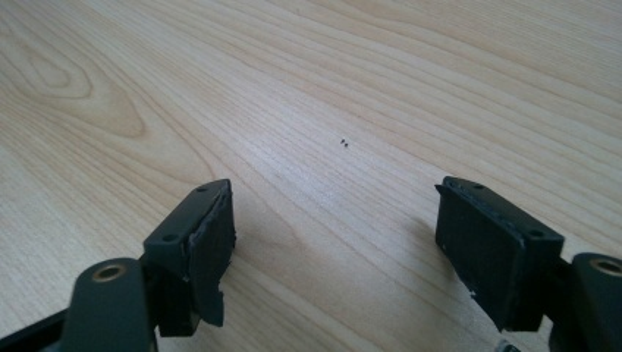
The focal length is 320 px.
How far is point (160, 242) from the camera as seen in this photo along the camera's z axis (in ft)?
0.198

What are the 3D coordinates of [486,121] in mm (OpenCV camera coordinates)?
(73, -23, 132)

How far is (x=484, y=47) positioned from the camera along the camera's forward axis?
0.508 ft

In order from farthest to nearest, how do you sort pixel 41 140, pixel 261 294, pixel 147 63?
pixel 147 63, pixel 41 140, pixel 261 294

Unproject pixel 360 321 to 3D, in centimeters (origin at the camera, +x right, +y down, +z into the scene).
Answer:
(1.5, 4.4, 9.6)

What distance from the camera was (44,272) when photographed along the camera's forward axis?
0.341 ft

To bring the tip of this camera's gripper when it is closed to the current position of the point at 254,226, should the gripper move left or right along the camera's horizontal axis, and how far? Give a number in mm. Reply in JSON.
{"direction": "left", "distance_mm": 28}

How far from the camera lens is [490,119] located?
0.133 meters

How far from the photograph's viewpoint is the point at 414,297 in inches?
3.92

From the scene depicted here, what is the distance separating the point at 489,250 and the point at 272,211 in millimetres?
69

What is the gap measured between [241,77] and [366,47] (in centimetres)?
6.2

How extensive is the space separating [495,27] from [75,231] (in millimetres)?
208

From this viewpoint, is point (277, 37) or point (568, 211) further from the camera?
point (277, 37)

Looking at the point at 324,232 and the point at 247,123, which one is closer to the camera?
the point at 324,232

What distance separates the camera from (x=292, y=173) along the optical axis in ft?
0.395

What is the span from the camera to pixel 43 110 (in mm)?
135

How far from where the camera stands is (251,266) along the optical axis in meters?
0.105

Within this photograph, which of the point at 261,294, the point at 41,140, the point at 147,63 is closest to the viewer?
the point at 261,294

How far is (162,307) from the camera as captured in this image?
63 mm

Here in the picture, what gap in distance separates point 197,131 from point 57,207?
56 millimetres

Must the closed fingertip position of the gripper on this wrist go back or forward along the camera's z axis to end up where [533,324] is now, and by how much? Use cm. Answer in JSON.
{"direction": "back", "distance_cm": 4.8}

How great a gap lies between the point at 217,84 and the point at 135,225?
0.069m

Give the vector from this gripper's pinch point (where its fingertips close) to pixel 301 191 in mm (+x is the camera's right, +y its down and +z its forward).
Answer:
(-12, -1, 5)

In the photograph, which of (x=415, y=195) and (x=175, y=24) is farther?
(x=175, y=24)

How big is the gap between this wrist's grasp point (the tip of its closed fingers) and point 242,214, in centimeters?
3.4

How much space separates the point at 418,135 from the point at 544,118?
5.6cm

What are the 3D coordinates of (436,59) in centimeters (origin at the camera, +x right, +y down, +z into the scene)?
(6.0, -5.5, 15.0)
